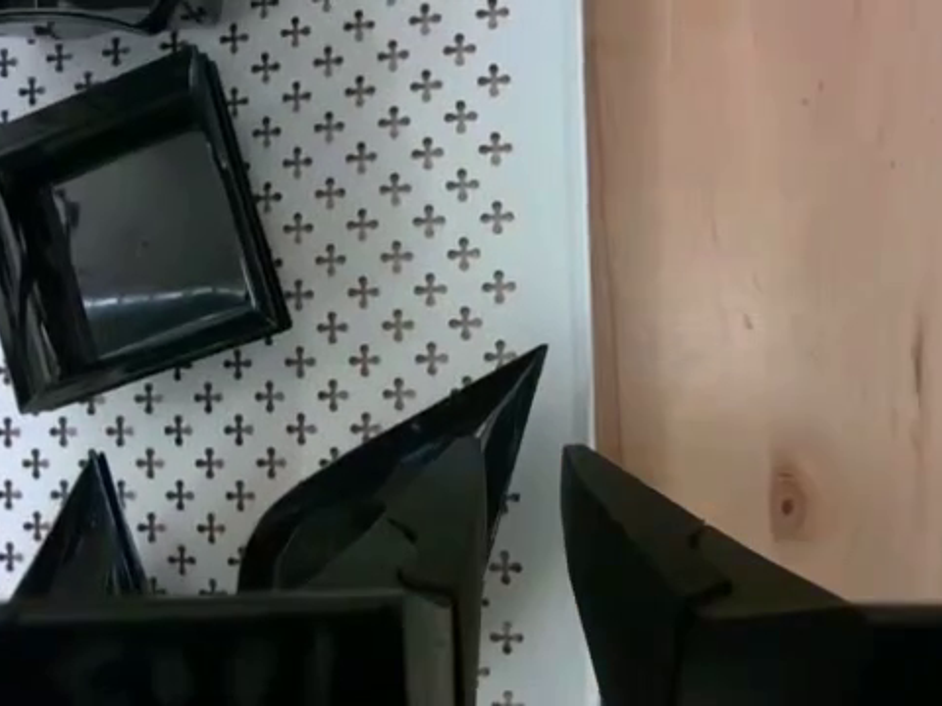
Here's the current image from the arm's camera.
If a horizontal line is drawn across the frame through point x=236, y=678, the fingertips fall above it.
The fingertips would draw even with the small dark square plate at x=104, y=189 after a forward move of 6 centimetres.
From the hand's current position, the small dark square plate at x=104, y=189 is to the left.
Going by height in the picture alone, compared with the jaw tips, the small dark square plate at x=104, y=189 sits higher.
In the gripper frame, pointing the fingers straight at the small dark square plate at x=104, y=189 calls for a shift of 10 centimetres left and 4 centimetres up.
